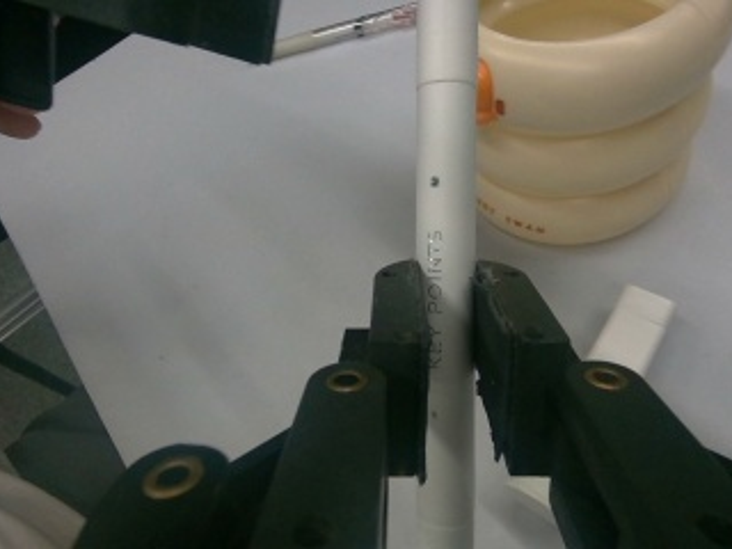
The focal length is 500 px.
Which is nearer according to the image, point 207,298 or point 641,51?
point 641,51

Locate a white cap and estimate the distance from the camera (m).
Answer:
(630,328), 0.172 m

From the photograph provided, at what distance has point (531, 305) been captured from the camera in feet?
0.250

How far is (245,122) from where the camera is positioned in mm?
340

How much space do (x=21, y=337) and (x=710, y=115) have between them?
4.160ft

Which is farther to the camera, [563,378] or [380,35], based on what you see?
[380,35]

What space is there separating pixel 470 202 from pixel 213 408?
18.2 centimetres

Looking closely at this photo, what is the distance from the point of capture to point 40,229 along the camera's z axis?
0.340 m

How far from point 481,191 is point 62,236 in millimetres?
269

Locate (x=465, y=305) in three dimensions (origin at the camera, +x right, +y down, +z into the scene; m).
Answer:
(0.018, 0.006, 0.088)

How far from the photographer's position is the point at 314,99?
0.332 meters

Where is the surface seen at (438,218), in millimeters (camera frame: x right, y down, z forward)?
(13, -10, 87)

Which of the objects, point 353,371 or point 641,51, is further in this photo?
point 641,51

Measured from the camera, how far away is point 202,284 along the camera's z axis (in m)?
0.272

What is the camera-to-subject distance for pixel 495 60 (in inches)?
6.05

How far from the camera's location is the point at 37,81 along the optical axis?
0.162m

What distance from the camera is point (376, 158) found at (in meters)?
0.285

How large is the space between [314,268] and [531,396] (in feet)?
0.639

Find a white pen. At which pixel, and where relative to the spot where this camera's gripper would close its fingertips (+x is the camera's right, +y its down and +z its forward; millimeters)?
(444, 207), offset (-3, -18, -25)
